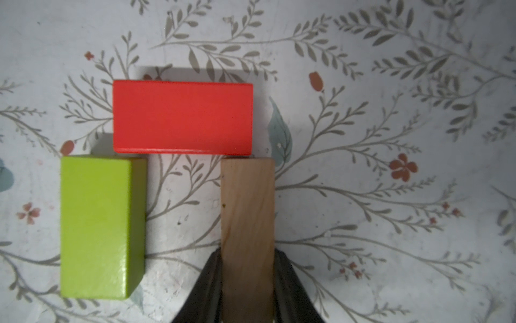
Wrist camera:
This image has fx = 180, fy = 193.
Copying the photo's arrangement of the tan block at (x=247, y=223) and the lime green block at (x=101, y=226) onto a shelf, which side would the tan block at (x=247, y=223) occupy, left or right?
Right
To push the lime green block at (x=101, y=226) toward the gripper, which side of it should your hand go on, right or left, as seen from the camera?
Left
